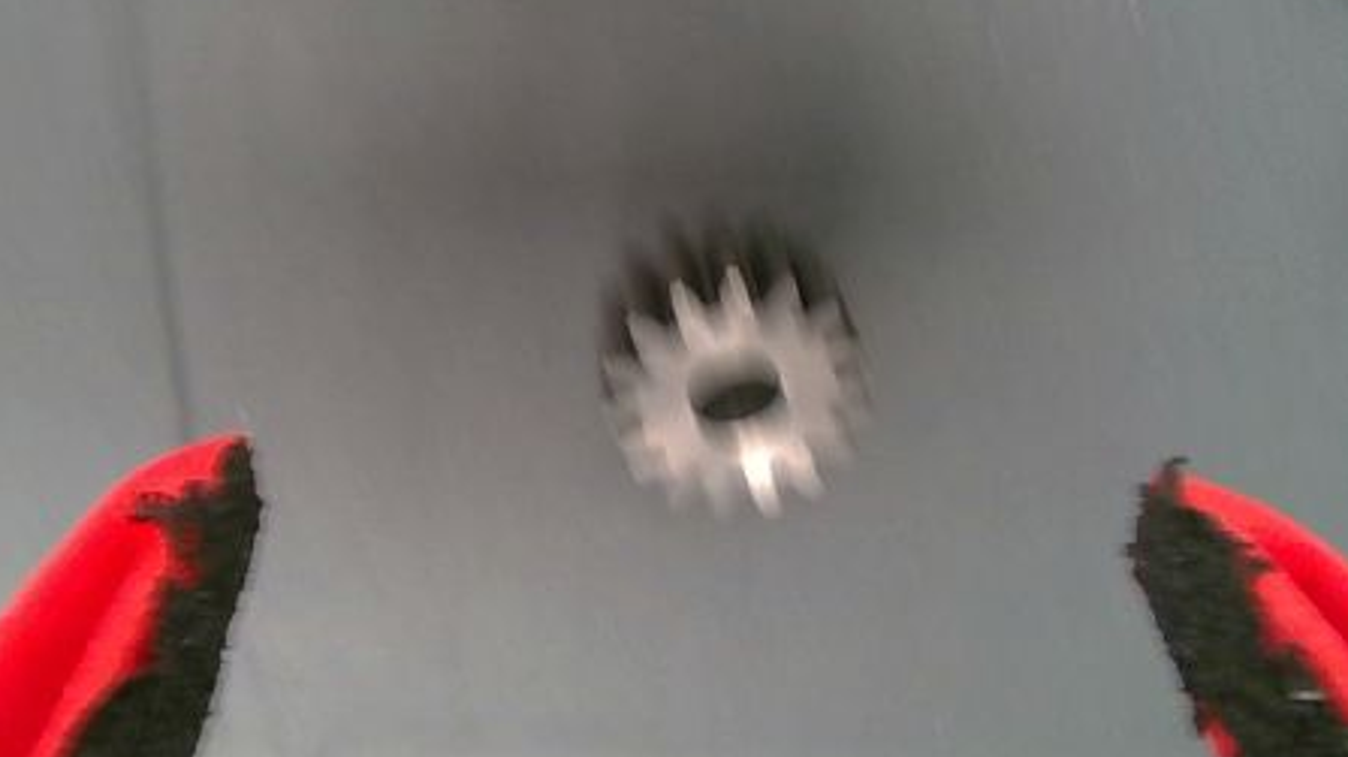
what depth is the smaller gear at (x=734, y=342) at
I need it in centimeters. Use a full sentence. The estimated depth of the smaller gear at (x=734, y=342) from the camera is 21.2 cm.
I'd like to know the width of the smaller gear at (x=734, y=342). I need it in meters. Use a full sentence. Edge to edge, the smaller gear at (x=734, y=342) spans 0.045 m.
